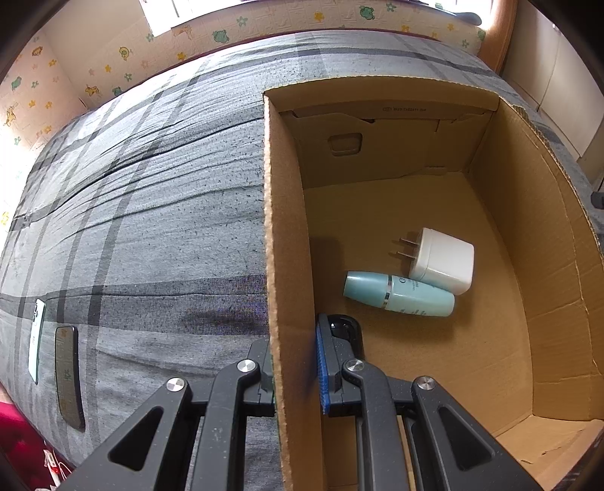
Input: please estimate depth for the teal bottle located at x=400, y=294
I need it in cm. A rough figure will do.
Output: Around 15 centimeters.
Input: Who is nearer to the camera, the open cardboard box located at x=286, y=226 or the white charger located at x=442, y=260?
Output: The open cardboard box.
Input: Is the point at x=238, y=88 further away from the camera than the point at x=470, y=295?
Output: Yes.
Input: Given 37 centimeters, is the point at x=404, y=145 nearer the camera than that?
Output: Yes.
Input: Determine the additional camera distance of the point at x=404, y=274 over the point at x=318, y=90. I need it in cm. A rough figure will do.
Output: Around 5 centimeters.
